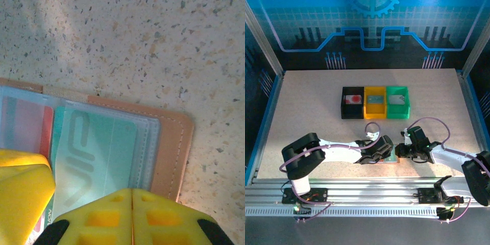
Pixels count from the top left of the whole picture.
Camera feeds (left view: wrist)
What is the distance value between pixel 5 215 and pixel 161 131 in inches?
2.86

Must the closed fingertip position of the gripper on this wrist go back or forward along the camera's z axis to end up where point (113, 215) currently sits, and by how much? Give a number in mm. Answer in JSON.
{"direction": "back", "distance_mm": 22}

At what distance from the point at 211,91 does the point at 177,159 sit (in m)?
0.033

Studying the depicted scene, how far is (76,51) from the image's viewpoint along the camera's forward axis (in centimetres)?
12.2

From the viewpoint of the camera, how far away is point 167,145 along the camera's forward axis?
9.1cm

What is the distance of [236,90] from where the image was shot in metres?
0.076

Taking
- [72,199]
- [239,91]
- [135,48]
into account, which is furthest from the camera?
[72,199]

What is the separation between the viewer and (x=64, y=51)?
128 mm

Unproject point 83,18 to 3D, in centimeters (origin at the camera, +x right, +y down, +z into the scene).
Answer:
(-2.2, -6.1, 11.7)

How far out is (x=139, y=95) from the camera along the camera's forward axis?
0.099 metres

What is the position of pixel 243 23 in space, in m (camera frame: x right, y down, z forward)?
(0.046, -0.037, 0.073)

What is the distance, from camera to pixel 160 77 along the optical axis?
9.3 cm

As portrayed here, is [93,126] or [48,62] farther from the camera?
[48,62]

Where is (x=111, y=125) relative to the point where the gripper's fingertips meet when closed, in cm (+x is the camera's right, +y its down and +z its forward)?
(-1.0, -3.4, 1.0)

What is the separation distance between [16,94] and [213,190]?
0.144 m

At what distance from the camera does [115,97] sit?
0.107 meters

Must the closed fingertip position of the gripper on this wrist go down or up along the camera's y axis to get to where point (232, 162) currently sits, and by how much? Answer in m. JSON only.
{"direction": "up", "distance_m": 0.020}

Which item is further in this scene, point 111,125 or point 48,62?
point 48,62

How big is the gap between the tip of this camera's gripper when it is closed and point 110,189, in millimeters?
16

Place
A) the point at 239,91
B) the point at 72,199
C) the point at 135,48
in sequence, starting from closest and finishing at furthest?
the point at 239,91, the point at 135,48, the point at 72,199

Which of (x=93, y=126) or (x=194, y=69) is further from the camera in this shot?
(x=93, y=126)

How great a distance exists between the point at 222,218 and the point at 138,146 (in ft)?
0.152

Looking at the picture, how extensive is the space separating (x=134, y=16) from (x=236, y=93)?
0.061m

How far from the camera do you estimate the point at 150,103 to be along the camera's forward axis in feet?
0.315

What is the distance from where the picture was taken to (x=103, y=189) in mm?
107

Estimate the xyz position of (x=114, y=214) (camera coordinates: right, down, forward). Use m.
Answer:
(-0.003, 0.032, 0.070)

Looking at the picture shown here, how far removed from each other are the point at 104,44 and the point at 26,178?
0.256ft
